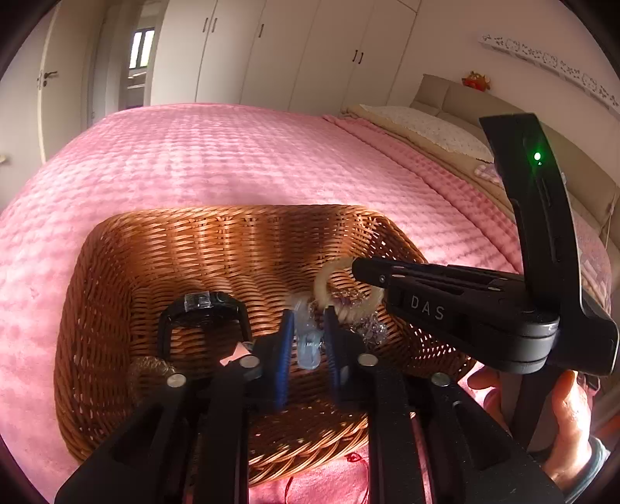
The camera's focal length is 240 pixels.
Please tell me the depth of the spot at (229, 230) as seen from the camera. About 19.7 cm
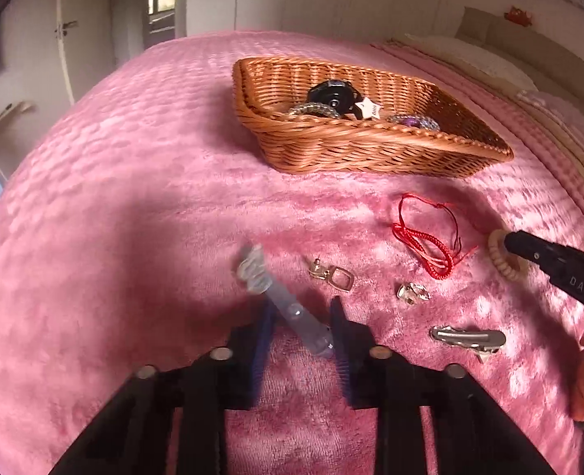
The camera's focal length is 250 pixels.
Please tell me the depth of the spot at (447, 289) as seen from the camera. About 14.3 cm
